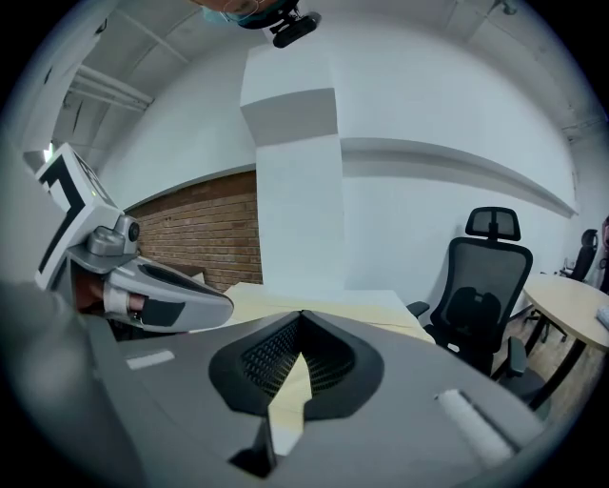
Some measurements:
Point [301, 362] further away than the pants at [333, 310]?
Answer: no
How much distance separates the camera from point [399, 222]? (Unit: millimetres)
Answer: 717 millimetres
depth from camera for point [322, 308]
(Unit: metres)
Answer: 0.495 metres
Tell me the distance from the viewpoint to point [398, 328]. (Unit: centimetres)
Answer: 33.3 centimetres
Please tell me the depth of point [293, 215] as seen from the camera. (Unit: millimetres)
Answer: 642 millimetres
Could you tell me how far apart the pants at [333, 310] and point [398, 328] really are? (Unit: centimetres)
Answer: 22.2 centimetres
